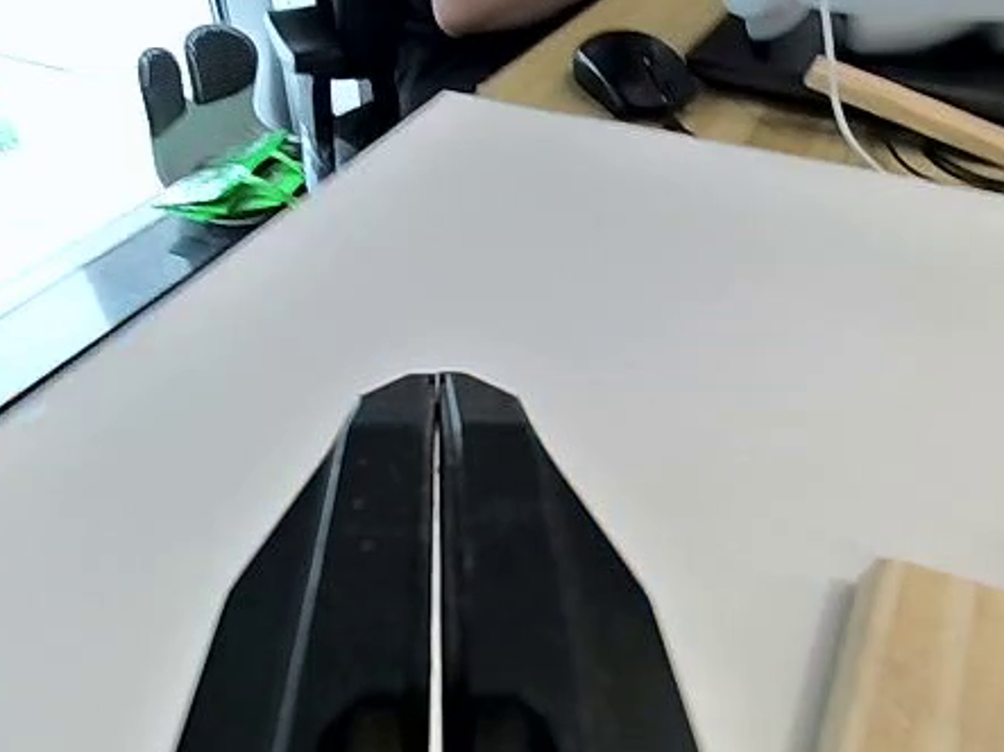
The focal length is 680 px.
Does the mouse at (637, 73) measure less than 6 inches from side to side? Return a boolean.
True

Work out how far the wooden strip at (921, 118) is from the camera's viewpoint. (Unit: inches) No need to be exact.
Roughly 15 inches from the viewpoint.

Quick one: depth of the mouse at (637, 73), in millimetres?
Depth: 449 millimetres.

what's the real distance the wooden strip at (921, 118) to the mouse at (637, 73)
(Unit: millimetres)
That's roughly 163 millimetres.

